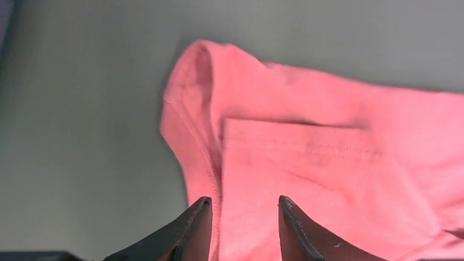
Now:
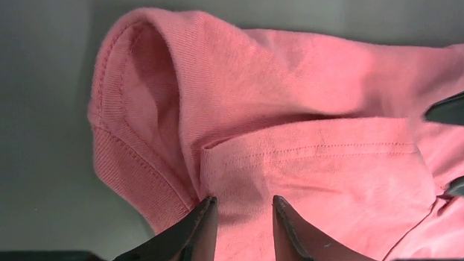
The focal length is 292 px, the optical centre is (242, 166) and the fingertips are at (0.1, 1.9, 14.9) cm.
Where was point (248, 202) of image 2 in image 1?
[253, 174]
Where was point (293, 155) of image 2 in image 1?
[289, 147]
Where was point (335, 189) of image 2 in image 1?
[326, 186]
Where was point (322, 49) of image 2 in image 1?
[314, 78]
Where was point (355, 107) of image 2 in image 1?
[342, 122]
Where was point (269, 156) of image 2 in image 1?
[270, 144]
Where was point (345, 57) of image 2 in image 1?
[332, 86]
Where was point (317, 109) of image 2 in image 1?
[312, 119]
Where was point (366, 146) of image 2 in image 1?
[349, 151]
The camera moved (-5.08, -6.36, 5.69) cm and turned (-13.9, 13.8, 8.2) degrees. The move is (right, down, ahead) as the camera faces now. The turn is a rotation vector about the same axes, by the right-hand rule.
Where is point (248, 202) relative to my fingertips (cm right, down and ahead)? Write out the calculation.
Match in image 1: (253, 174)
Lens distortion: small
With the camera's turn undone = (253, 174) rotated by (13.9, -13.8, -8.2) degrees = (177, 105)
Shift in y = 105 − 202 = -97 px
Pixels from centre = 105 − 166 = -61 px
Depth = (focal length × move down − pixels from centre × move ahead) / shift = (292 × (-6.36) − (-61) × 5.69) / (-97) = (-1857.12 − (-347.09)) / (-97) = -1510.03 / (-97) = 15.6 cm
Right of the camera = (x − centre x) × depth / focal length = (248 − 242) × 15.6 / 292 = 0.3 cm
Down from the camera = (y − centre y) × depth / focal length = (202 − 166) × 15.6 / 292 = 1.9 cm
From the fingertips = (right, down, depth) − fingertips = (0.3, 1.9, 15.6) − (0.1, 1.9, 14.9) = (0.2, 0.0, 0.7) cm
If I closed now, would that point be between the fingertips? yes
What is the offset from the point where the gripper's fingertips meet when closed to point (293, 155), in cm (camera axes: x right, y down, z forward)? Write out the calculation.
Match in image 1: (289, 147)
Lens distortion: small
With the camera's turn undone = (289, 147) rotated by (13.9, -13.8, -8.2) degrees = (210, 72)
Shift in x = 210 − 293 = -83 px
Pixels from centre = 210 − 242 = -32 px
Depth = (focal length × move right − pixels from centre × move ahead) / shift = (292 × (-5.08) − (-32) × 5.69) / (-83) = (-1483.36 − (-182.08)) / (-83) = -1301.28 / (-83) = 15.7 cm
Right of the camera = (x − centre x) × depth / focal length = (293 − 242) × 15.7 / 292 = 2.7 cm
Down from the camera = (y − centre y) × depth / focal length = (155 − 166) × 15.7 / 292 = -0.6 cm
From the fingertips = (right, down, depth) − fingertips = (2.7, -0.6, 15.7) − (0.1, 1.9, 14.9) = (2.6, -2.5, 0.8) cm
If I closed now, would that point be between the fingertips? no
